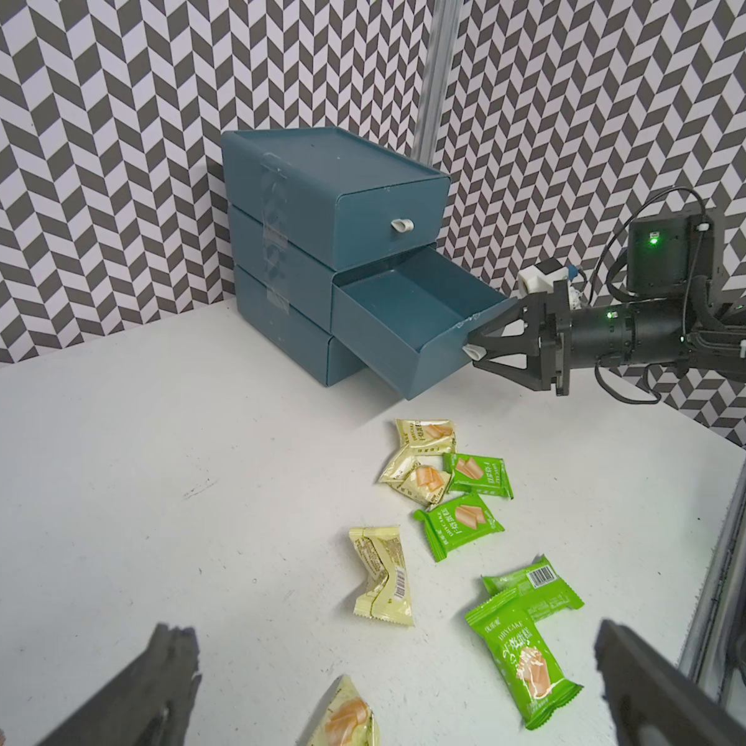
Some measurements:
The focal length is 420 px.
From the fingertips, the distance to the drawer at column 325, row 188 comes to 16.2 in.
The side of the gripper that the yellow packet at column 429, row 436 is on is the right.
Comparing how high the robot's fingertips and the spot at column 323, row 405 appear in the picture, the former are lower.
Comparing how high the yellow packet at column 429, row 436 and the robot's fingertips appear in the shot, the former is higher.
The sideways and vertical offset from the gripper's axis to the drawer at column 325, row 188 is 1.7 in left and 2.8 in up.
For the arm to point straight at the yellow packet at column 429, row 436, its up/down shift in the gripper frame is 7.1 in down.
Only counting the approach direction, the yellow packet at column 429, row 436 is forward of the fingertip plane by 14.1 in.
